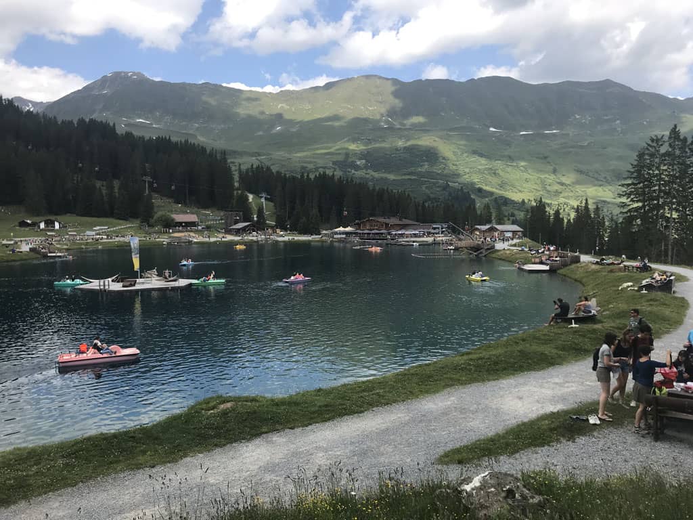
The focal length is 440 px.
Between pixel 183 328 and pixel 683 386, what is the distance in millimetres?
49467

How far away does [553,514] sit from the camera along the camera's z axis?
33.9 ft

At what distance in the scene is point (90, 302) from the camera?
6925 cm

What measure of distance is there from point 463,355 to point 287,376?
14205mm

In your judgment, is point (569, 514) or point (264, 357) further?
point (264, 357)

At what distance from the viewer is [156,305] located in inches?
2680

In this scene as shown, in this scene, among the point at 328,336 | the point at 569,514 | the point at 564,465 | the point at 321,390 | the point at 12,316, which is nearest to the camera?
the point at 569,514

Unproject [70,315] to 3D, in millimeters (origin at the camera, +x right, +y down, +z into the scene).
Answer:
(-37927, 7660, 60219)

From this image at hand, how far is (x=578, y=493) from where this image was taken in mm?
11766

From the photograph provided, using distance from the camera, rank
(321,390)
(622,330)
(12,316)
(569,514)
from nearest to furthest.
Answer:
(569,514), (321,390), (622,330), (12,316)

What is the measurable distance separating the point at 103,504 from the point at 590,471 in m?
16.4

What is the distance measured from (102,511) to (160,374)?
2418 cm

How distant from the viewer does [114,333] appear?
51375 mm

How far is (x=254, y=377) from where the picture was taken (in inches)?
1422

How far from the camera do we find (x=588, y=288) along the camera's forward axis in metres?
73.7

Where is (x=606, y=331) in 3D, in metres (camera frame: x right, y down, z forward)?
(20.73, 5.70, 35.06)

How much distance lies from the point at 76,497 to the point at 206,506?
5.16 metres

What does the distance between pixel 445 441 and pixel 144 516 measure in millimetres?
11218

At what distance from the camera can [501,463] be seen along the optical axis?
15.5 m

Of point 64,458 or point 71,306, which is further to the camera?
point 71,306

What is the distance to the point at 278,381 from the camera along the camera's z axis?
3503cm

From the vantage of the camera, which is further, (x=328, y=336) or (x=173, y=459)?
(x=328, y=336)

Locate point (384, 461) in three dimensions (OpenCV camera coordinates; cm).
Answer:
(142, 762, 1661)
